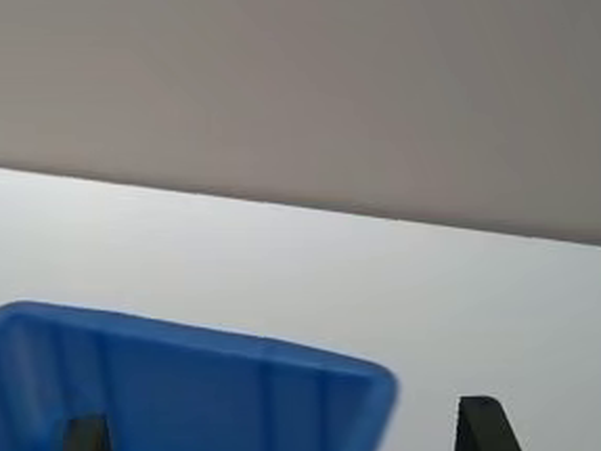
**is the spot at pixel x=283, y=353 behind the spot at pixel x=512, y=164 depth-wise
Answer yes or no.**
no

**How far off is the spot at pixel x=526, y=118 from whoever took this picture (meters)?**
0.519 meters

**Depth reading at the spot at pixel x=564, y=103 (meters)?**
0.507 meters

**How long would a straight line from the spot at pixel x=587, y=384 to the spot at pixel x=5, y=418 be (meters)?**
0.277 meters

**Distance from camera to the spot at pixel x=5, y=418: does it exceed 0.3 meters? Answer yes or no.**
yes

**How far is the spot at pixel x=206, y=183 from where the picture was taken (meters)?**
0.617 meters

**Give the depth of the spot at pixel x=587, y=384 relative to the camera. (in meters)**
0.413 meters

